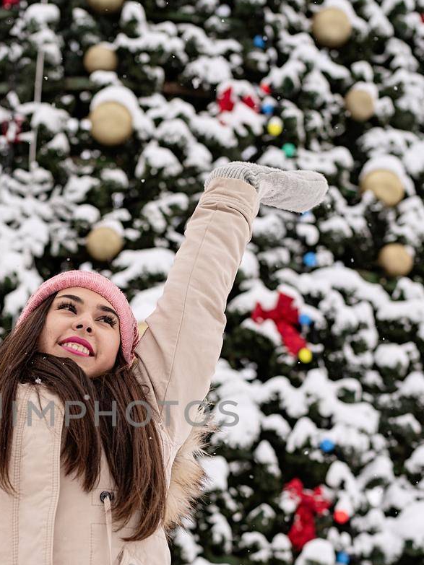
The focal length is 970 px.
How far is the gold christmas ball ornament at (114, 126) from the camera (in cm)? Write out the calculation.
Endpoints: (111, 100), (111, 146)
Actual size ≈ 16.4 cm
Size in the image = 146 - 100 = 46 px
Depth = focal length · actual size / size in the image = 970 · 16.4 / 46 = 345.8 cm
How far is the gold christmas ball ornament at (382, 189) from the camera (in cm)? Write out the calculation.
Endpoints: (360, 186), (404, 186)
Actual size ≈ 16.3 cm
Size in the image = 404 - 360 = 44 px
Depth = focal length · actual size / size in the image = 970 · 16.3 / 44 = 359.3 cm
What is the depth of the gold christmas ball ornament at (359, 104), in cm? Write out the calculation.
Endpoints: (361, 81), (361, 121)
Actual size ≈ 15.5 cm
Size in the image = 121 - 81 = 40 px
Depth = focal length · actual size / size in the image = 970 · 15.5 / 40 = 375.9 cm
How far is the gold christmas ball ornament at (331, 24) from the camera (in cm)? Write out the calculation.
Endpoints: (332, 5), (332, 47)
Actual size ≈ 16.7 cm
Size in the image = 47 - 5 = 42 px
Depth = focal length · actual size / size in the image = 970 · 16.7 / 42 = 385.7 cm
